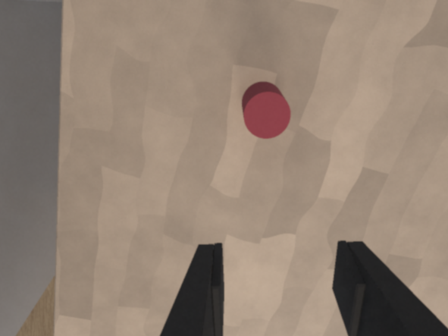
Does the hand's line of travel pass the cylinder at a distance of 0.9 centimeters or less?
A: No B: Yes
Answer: A
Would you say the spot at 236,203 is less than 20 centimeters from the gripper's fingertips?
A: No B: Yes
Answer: A
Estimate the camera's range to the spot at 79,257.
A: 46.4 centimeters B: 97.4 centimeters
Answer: A
